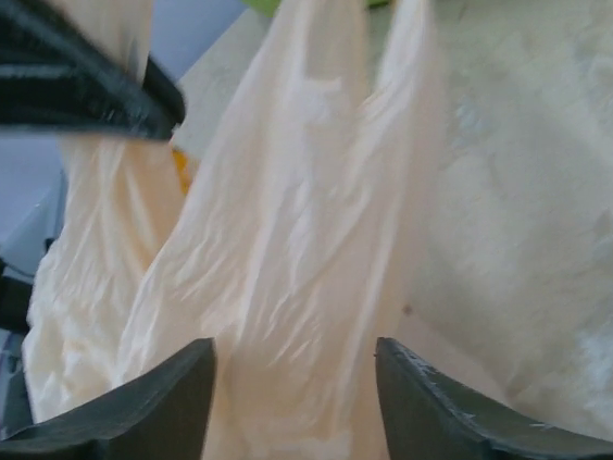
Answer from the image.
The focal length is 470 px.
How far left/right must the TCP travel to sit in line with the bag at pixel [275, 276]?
0.006 m to the left

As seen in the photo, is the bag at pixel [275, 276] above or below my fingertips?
above

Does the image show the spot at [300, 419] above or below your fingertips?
below

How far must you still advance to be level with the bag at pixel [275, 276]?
0.020 m

